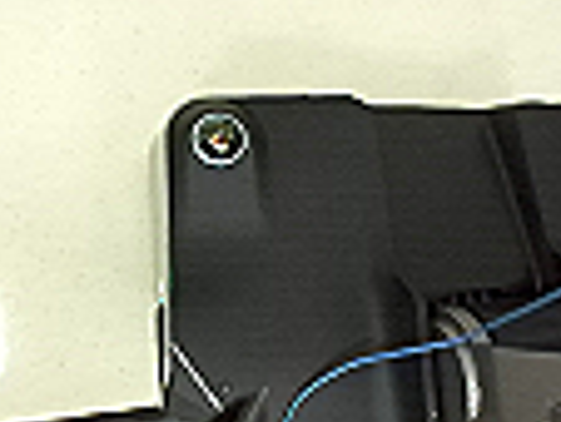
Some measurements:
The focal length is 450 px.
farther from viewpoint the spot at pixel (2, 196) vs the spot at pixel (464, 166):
The spot at pixel (2, 196)
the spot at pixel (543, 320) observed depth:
37.0 centimeters
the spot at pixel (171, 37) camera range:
76.9 centimeters
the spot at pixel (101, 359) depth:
68.4 centimeters
